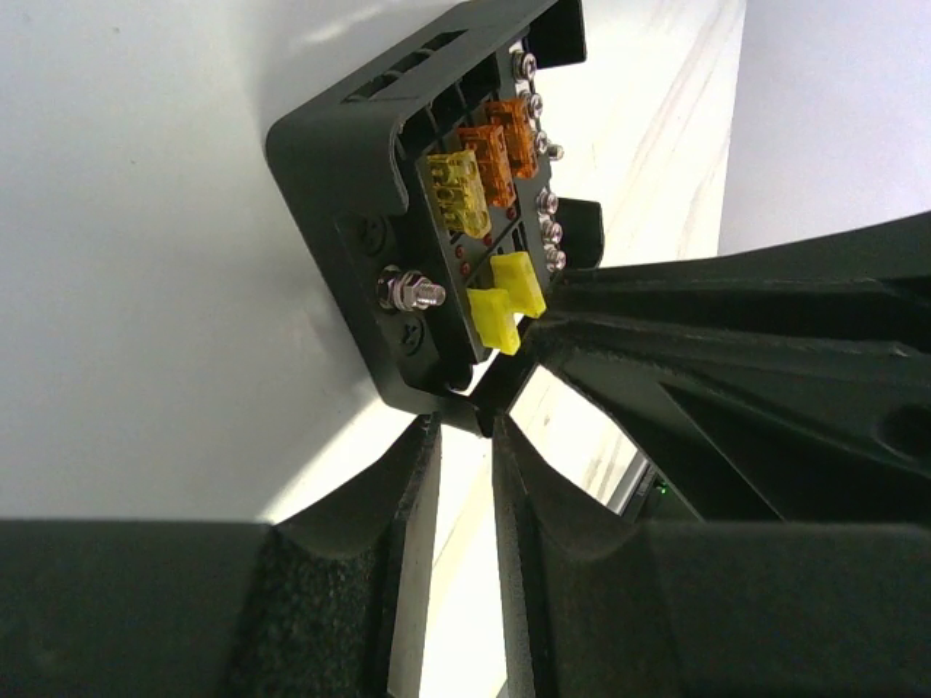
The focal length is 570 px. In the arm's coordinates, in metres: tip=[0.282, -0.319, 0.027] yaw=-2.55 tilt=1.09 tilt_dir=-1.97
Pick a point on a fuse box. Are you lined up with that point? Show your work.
Fuse box: pixel (437, 218)
Going straight down, the gripper lands at: (441, 420)
Gap right in the image ≈ -0.013 m
Gap up in the image ≈ 0.054 m
Image right, in the arm's axes = (cos(yaw), sin(yaw)) = (cos(-2.55), sin(-2.55)) = (-0.830, -0.558)
Image up, in the arm's axes = (-sin(yaw), cos(yaw)) = (0.558, -0.830)
Move = gap right × image right + gap up × image up = -0.013 × (-0.830, -0.558) + 0.054 × (0.558, -0.830) = (0.041, -0.038) m
Target = tip + move = (0.282, -0.319) + (0.041, -0.038) = (0.323, -0.357) m
Distance to move = √(0.041² + (-0.038)²) = 0.056 m
Lined up (within 0.02 m)? 0.056 ≥ 0.02, so no
